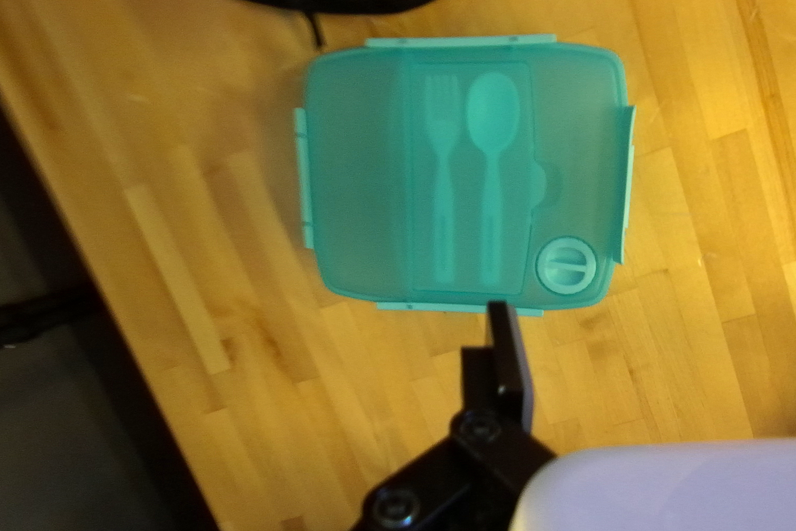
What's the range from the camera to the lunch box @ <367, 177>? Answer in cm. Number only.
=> 41.4
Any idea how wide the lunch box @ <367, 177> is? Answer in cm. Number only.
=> 24.5
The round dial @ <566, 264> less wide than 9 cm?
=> yep
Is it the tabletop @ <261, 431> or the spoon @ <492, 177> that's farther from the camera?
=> tabletop
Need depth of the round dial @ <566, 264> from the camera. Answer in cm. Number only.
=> 39.9
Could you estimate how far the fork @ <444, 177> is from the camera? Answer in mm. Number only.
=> 400
